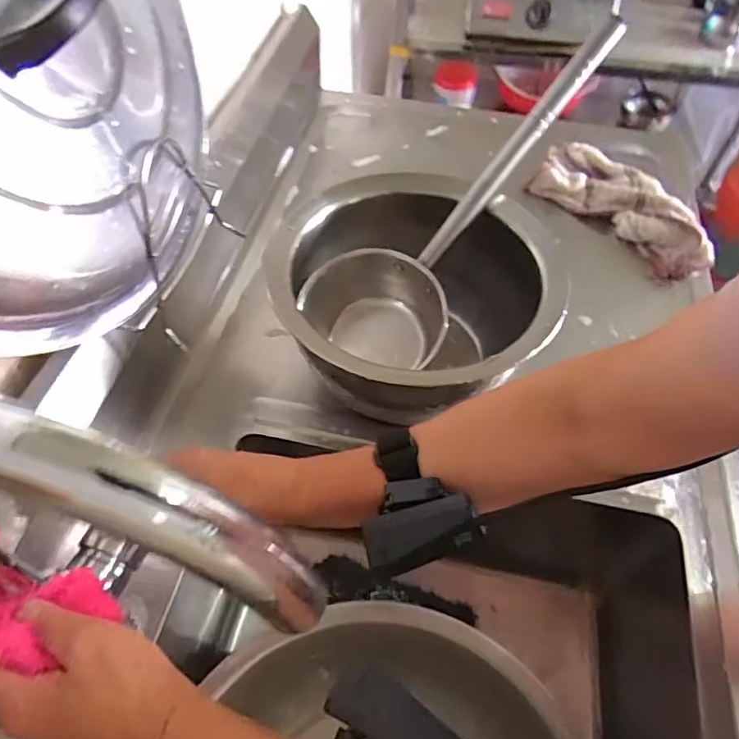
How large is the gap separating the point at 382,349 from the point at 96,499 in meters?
0.510

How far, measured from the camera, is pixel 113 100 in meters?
0.390

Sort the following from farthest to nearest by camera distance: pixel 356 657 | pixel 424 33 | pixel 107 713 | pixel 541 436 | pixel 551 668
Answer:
1. pixel 424 33
2. pixel 551 668
3. pixel 356 657
4. pixel 541 436
5. pixel 107 713

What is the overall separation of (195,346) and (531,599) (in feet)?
1.652

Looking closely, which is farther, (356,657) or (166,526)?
(356,657)

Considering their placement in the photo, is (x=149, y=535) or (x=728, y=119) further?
(x=728, y=119)

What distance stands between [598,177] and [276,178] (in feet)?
1.418

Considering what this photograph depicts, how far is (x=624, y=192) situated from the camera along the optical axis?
2.451 feet

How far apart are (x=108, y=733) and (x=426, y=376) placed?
0.287 meters

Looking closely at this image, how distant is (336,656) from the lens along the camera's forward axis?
1.893ft

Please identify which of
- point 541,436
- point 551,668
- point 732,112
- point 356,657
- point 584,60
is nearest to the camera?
point 541,436

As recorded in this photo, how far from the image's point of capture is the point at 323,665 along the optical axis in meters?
0.576

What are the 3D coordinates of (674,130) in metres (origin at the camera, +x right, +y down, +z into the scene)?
(0.696, -0.545, 1.339)

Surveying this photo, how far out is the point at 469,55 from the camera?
1.231m

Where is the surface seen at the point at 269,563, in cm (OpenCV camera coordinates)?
(-3.2, 6.2, 18.7)

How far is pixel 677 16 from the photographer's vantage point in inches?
54.71

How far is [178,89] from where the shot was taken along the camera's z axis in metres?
0.453

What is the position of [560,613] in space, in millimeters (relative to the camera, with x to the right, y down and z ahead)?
(212, 271, 655)

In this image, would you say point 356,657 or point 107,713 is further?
point 356,657

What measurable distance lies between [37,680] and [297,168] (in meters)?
0.683

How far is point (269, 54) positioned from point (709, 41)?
95.0 centimetres

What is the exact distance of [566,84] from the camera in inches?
21.08

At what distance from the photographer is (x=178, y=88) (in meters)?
0.454
